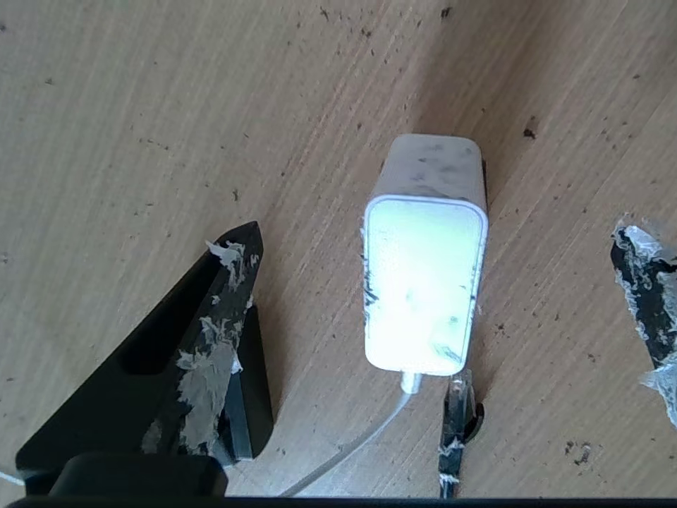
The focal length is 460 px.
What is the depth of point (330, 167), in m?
0.163
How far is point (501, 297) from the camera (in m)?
0.171
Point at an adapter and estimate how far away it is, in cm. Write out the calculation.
Position in the image: (426, 281)
Edges: (363, 249), (482, 260)
Apparent size = √((482 - 363)² + (260 - 249)²) = 120 px
Real size ≈ 2.8 cm
Distance = focal length · real size / apparent size = 460 · 2.8 / 120 = 10.7 cm
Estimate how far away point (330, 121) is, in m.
0.158
